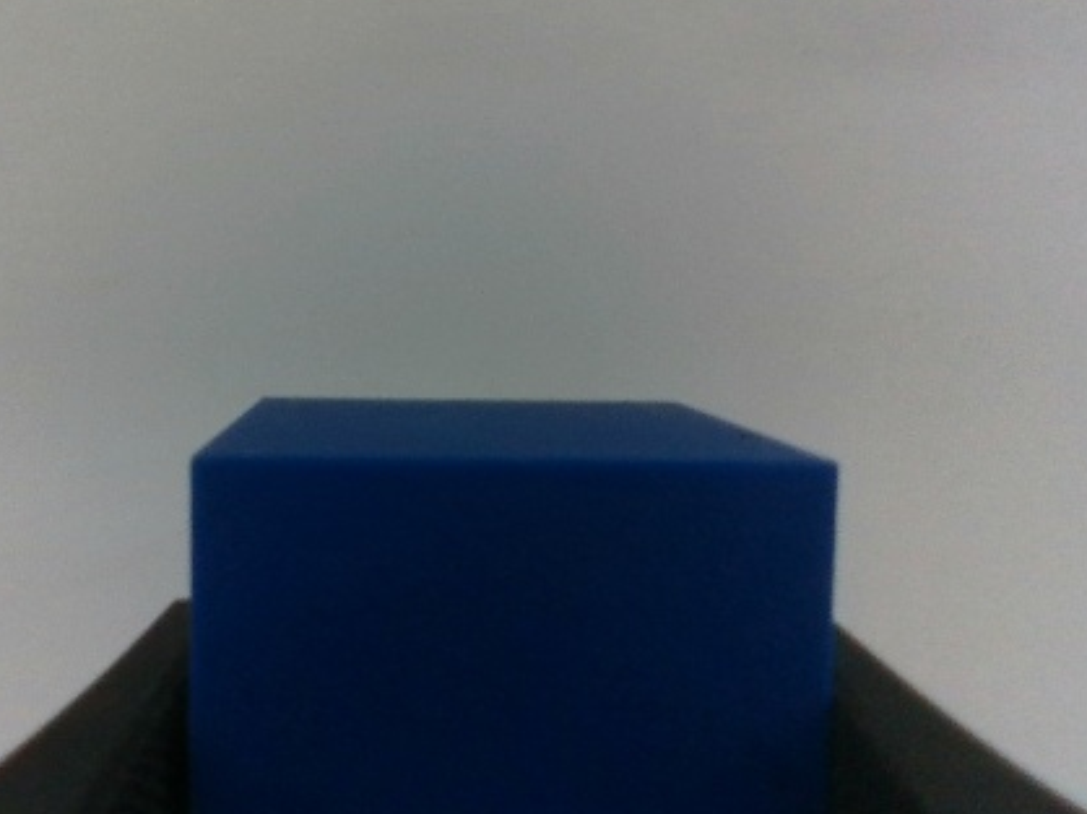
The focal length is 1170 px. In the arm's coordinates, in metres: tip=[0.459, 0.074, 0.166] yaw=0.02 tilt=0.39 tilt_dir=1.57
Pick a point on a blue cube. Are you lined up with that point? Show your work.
Blue cube: pixel (516, 622)
Where the gripper would land: (487, 698)
Offset right in the picture ≈ 0.002 m
Offset up in the picture ≈ 0.008 m
Picture right, in the arm's axes = (cos(yaw), sin(yaw)) = (cos(0.02), sin(0.02)) = (1.000, 0.020)
Picture up, in the arm's axes = (-sin(yaw), cos(yaw)) = (-0.020, 1.000)
Move = offset right * picture right + offset up * picture up = 0.002 * (1.000, 0.020) + 0.008 * (-0.020, 1.000) = (0.002, 0.008) m
Target = tip + move = (0.459, 0.074) + (0.002, 0.008) = (0.461, 0.082) m
Distance to move = sqrt(0.002^2 + 0.008^2) = 0.008 m
Lined up (within 0.02 m)? 0.008 < 0.02, so yes
